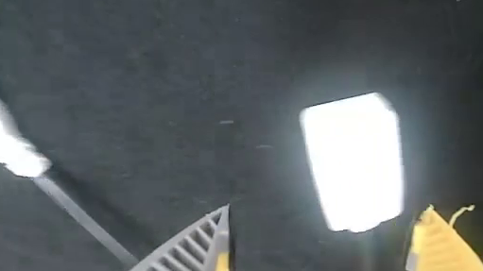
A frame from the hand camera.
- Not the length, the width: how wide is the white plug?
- 0.037 meters
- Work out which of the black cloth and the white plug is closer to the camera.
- the black cloth
